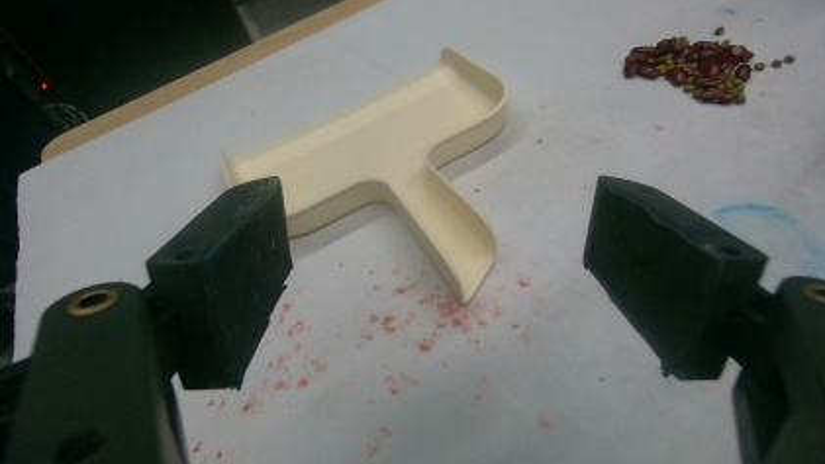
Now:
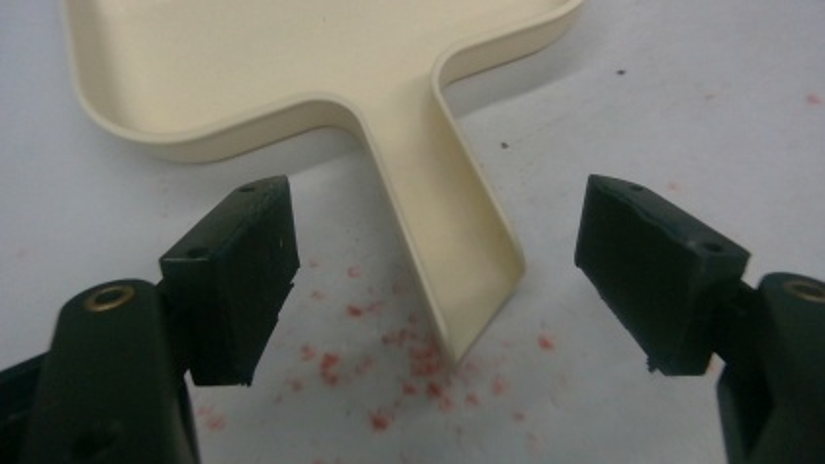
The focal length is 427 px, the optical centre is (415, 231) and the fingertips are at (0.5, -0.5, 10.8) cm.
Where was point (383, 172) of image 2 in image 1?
[407, 208]
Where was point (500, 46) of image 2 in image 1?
[462, 138]
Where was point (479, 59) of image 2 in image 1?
[454, 149]
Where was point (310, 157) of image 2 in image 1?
[363, 220]
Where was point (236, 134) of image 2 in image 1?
[319, 210]
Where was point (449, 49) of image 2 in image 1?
[433, 142]
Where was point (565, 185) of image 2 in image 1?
[519, 201]
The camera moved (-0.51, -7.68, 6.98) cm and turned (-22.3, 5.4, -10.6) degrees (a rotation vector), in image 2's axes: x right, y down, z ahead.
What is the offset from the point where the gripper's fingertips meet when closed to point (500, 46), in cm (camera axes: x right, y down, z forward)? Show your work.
In image 1: (462, 138)
Lens distortion: small
With the camera's turn undone = (462, 138) rotated by (22.3, -5.4, 10.6) degrees = (462, -51)
Disparity in y = -51 - 46 = -97 px
Pixels from centre = -51 - 231 = -282 px
Depth = (focal length * move down - pixels from centre * move ahead) / disparity = (427 * (-7.68) - (-282) * 6.98) / (-97) = (-3279.36 - (-1968.36)) / (-97) = -1311 / (-97) = 13.5 cm
Right of the camera = (x - centre x) * depth / focal length = (500 - 415) * 13.5 / 427 = 2.7 cm
Down from the camera = (y - centre y) * depth / focal length = (46 - 231) * 13.5 / 427 = -5.8 cm
From the fingertips = (right, down, depth) - fingertips = (2.7, -5.8, 13.5) - (0.5, -0.5, 10.8) = (2.2, -5.3, 2.7) cm
Is that point where the fingertips would close? no
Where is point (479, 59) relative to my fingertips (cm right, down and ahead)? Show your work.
In image 1: (454, 149)
Lens distortion: small
With the camera's turn undone = (454, 149) rotated by (22.3, -5.4, 10.6) degrees = (450, -39)
Disparity in y = -39 - 59 = -98 px
Pixels from centre = -39 - 231 = -270 px
Depth = (focal length * move down - pixels from centre * move ahead) / disparity = (427 * (-7.68) - (-270) * 6.98) / (-98) = (-3279.36 - (-1884.6)) / (-98) = -1394.76 / (-98) = 14.2 cm
Right of the camera = (x - centre x) * depth / focal length = (479 - 415) * 14.2 / 427 = 2.1 cm
Down from the camera = (y - centre y) * depth / focal length = (59 - 231) * 14.2 / 427 = -5.7 cm
From the fingertips = (right, down, depth) - fingertips = (2.1, -5.7, 14.2) - (0.5, -0.5, 10.8) = (1.6, -5.2, 3.4) cm
Is that point where the fingertips would close? no
